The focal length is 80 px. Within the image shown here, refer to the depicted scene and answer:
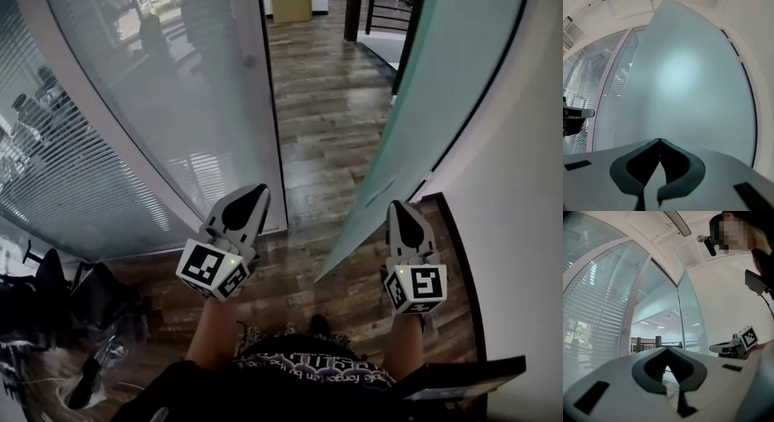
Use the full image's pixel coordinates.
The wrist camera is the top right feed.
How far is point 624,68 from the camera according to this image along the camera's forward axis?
1.985ft

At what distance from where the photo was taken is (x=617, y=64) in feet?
2.042

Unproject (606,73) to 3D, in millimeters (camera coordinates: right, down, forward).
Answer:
(-603, -310, 596)

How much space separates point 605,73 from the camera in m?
0.596

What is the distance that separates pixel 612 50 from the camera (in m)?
0.682

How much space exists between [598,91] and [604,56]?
0.513 m

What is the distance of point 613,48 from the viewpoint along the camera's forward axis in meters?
0.690

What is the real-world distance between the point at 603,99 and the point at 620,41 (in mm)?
768

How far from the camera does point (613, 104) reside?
0.539 metres

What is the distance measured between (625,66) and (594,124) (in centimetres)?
58.4

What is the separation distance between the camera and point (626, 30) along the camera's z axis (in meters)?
0.774

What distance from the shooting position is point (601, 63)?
2.127 ft

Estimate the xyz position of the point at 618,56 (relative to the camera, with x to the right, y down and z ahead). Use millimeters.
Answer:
(-529, -517, 646)

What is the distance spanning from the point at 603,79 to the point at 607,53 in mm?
434

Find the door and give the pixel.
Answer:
(689, 86)
